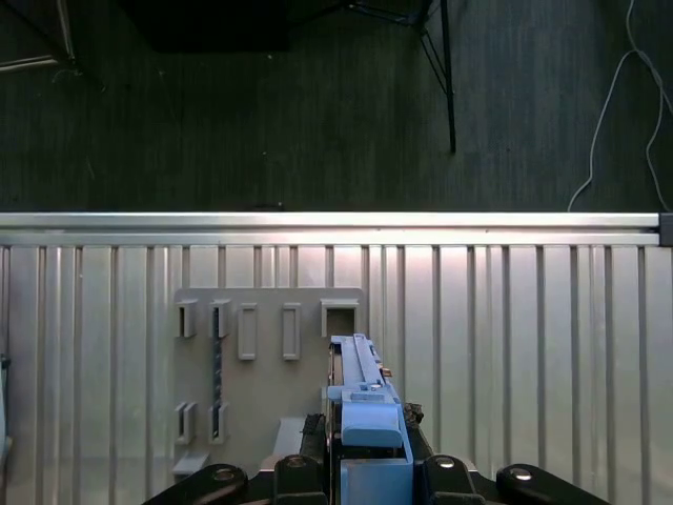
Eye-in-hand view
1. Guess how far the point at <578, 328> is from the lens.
0.47 meters.
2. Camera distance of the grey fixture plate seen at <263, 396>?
0.45 meters.
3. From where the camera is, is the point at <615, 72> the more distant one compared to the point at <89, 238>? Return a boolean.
True
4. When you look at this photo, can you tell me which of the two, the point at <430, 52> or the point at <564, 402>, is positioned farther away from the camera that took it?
The point at <430, 52>.
